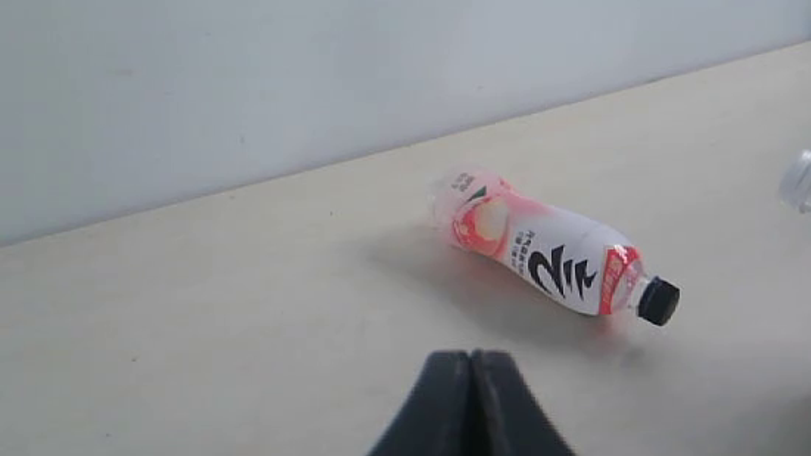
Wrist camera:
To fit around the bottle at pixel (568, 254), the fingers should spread 0.06 m.
